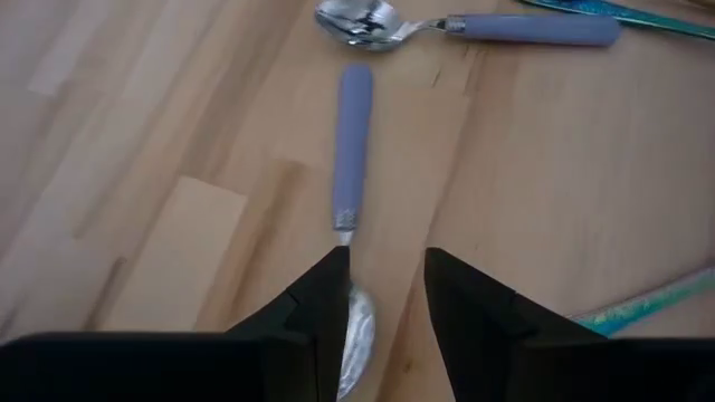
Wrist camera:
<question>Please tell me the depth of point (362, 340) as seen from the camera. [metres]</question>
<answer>About 0.158 metres</answer>
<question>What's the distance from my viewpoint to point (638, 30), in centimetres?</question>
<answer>About 20.5 centimetres</answer>
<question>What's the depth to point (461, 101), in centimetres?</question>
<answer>About 19.9 centimetres</answer>
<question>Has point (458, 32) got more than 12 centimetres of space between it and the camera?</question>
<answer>Yes</answer>
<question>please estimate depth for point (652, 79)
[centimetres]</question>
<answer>About 19.7 centimetres</answer>
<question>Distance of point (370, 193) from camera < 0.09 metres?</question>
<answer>No</answer>
